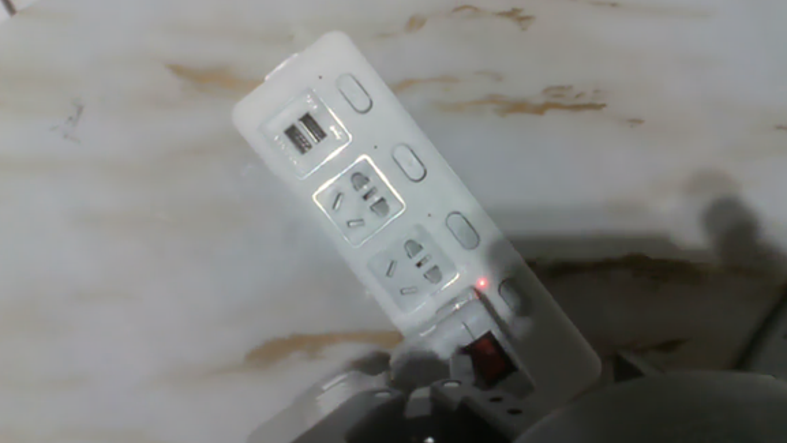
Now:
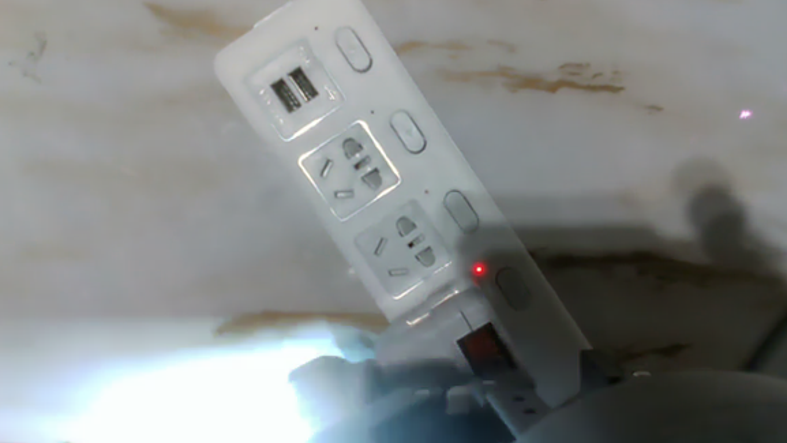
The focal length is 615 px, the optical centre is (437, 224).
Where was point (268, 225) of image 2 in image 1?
[289, 255]
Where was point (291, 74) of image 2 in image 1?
[301, 119]
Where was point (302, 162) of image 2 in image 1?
[315, 197]
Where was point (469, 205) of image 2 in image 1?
[470, 224]
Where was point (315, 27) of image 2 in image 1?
[320, 76]
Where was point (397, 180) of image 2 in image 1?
[402, 207]
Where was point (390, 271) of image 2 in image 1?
[402, 290]
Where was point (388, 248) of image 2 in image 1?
[398, 269]
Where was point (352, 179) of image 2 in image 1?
[362, 209]
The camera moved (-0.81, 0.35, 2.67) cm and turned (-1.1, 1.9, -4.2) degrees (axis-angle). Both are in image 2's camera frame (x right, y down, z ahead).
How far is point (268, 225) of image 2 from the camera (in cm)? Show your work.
In image 1: (289, 255)
Lens distortion: small
Without the rotation = (289, 255) rotated by (1.1, -1.9, 4.2) degrees = (266, 232)
Disparity in y = 232 - 225 = 7 px, too small to triangulate
Depth by eye ≈ 29.9 cm
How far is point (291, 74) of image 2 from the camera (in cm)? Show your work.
In image 1: (301, 119)
Lens distortion: small
Without the rotation = (301, 119) rotated by (1.1, -1.9, 4.2) degrees = (288, 95)
Disparity in y = 95 - 74 = 21 px
Pixels from centre = 95 - 224 = -129 px
Depth = (focal length × move down - pixels from centre × move ahead) / disparity = (615 × 0.35 - (-129) × 2.67) / 21 = (215.25 - (-344.43)) / 21 = 559.68 / 21 = 26.7 cm
